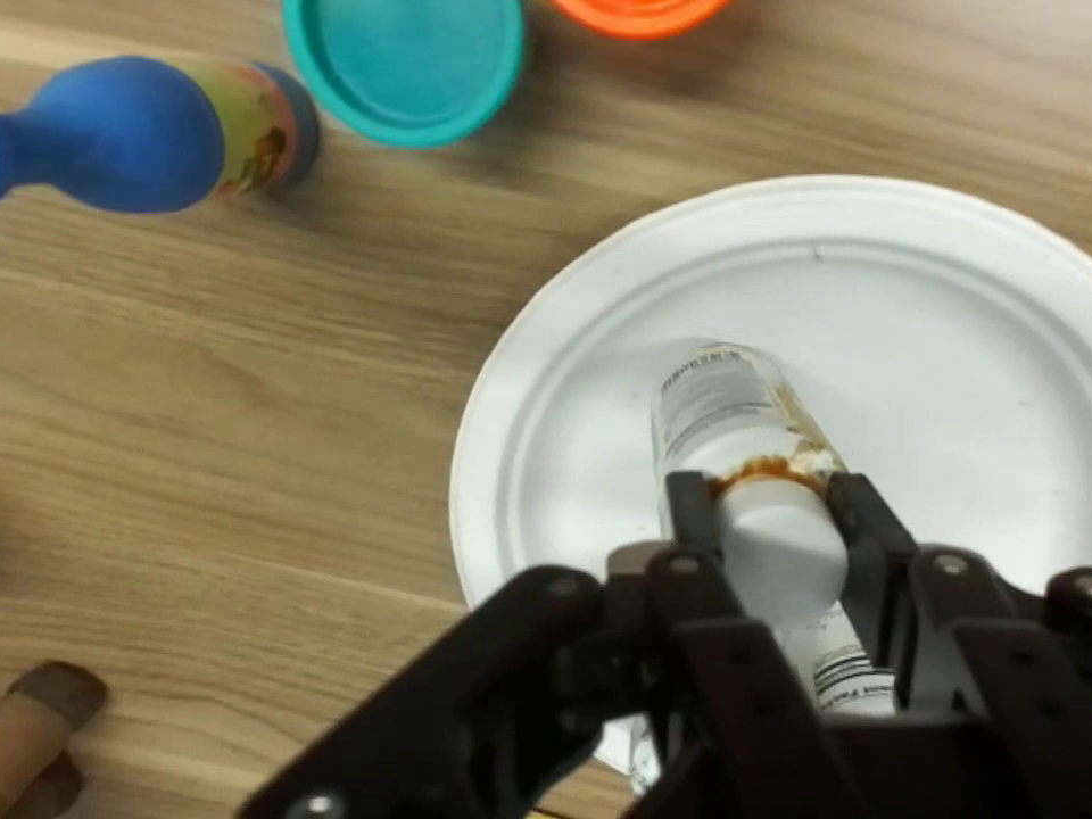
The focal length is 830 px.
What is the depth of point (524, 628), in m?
0.109
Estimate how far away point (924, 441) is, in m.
0.252
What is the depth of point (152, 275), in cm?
25.9
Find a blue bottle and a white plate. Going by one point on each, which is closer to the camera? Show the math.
Blue bottle: at (147, 134), depth ≈ 17.0 cm
White plate: at (976, 360), depth ≈ 23.8 cm
Depths: 17.0 < 23.8
Answer: blue bottle
